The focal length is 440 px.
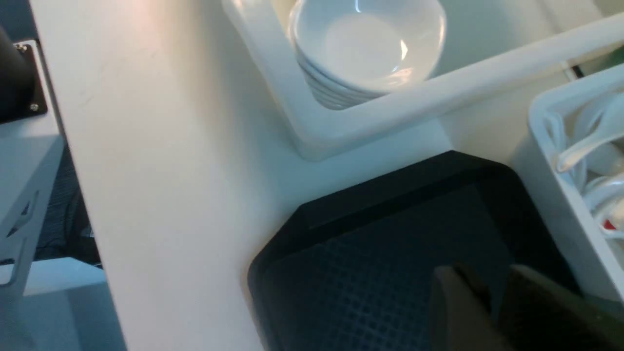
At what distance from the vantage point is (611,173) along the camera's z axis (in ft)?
1.355

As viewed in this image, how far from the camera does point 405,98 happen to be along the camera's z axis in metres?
0.324

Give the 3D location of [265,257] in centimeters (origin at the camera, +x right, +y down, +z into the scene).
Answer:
(-4.1, 6.9, 39.1)

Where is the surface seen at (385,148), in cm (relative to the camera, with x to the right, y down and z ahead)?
(7.6, -3.2, 45.4)

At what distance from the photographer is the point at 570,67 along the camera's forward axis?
0.509 metres

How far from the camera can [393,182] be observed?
16.60 inches

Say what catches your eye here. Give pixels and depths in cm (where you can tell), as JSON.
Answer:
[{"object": "black tray", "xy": [380, 272], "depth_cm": 40.3}, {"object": "white dish", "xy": [366, 44]}]

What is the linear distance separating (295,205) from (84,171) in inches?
7.54

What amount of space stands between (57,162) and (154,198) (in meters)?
0.106

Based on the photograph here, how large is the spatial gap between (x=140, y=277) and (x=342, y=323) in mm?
178

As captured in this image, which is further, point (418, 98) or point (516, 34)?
point (516, 34)

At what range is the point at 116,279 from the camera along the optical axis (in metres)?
0.374

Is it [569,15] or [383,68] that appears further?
[569,15]

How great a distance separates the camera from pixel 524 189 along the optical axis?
43.2 cm

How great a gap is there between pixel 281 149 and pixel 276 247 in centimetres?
9.9

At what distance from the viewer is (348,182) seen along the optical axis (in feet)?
1.424

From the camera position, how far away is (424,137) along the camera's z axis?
46.2cm
